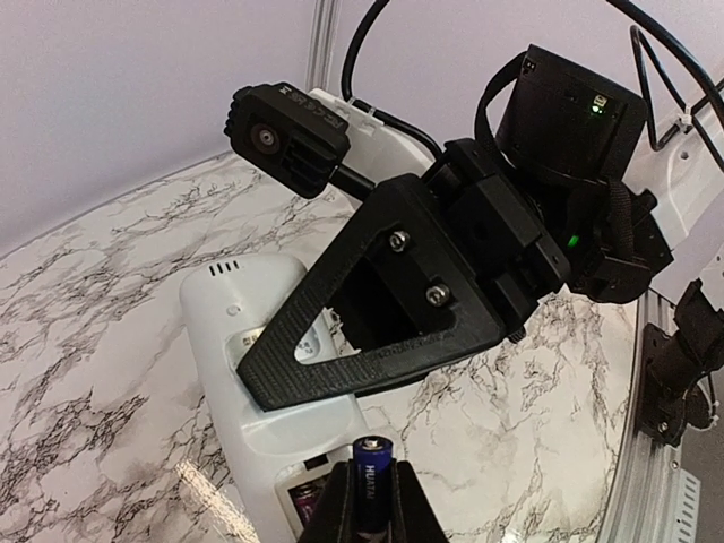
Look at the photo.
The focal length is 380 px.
Operator: How far off is the spot at [318, 438] from whoever took this picture?
[A] 149 millimetres
[B] 99 millimetres
Robot: [B]
Operator: Give me the depth of the spot at [272, 224].
[A] 481 millimetres
[B] 259 millimetres
[C] 895 millimetres
Robot: [A]
Operator: The spot at [272, 224] to the spot at [281, 265], how far?
[A] 380 millimetres
[B] 739 millimetres
[C] 1439 millimetres
[D] 195 millimetres
Robot: [A]
